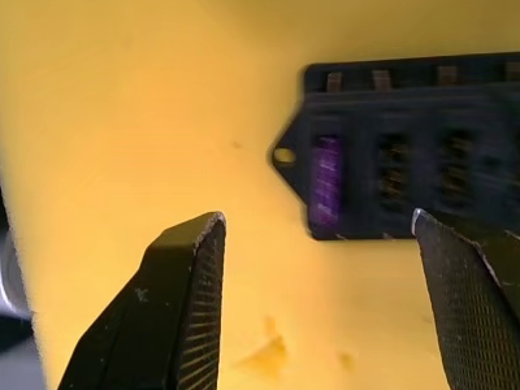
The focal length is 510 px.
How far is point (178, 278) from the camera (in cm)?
7.2
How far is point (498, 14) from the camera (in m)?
0.12
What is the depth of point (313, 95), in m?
0.11
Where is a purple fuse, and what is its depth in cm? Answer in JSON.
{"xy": [324, 173], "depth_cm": 11.4}
